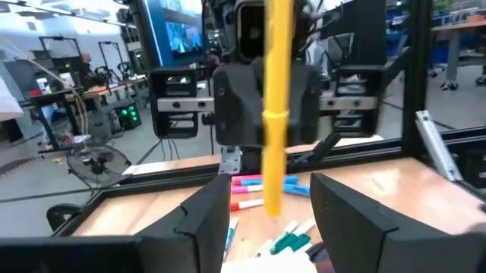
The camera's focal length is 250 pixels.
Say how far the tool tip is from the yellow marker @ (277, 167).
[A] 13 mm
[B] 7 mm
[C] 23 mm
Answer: [C] 23 mm
